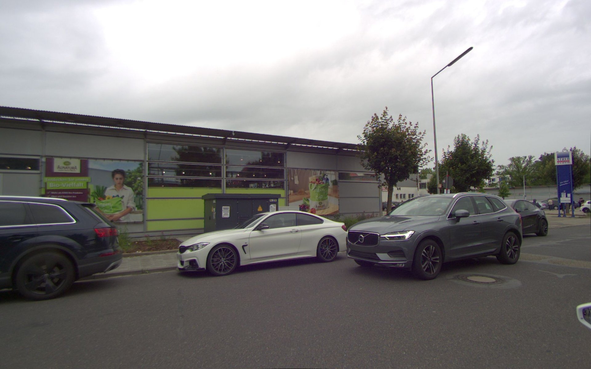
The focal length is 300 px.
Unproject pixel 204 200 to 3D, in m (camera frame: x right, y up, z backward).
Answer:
(-4.23, -0.62, -13.71)

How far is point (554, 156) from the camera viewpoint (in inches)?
1162

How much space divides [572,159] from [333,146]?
96.4 ft

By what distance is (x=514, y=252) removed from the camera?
7.12 metres

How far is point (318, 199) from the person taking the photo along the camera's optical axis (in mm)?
19020

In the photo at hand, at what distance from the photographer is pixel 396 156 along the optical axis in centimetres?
1694

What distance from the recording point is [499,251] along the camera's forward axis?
702cm

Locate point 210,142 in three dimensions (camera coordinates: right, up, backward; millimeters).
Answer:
(-4530, 2212, -15776)

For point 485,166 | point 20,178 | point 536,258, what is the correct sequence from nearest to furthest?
point 536,258, point 20,178, point 485,166

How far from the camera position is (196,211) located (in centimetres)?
1538

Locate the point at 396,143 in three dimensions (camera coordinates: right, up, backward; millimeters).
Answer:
(5618, 2361, -17311)

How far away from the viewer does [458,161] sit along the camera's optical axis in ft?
76.9

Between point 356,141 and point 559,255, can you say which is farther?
point 356,141

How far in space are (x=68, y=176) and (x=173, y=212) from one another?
4429 mm

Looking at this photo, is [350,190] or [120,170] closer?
[120,170]

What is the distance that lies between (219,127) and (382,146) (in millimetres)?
8719

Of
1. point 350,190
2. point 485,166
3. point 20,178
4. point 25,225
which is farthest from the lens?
point 485,166

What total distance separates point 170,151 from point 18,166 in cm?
691

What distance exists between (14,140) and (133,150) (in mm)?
4151

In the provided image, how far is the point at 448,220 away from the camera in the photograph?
240 inches

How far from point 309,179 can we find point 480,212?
12536 mm

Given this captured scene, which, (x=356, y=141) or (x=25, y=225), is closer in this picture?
(x=25, y=225)

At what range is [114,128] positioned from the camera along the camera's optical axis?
13.5m
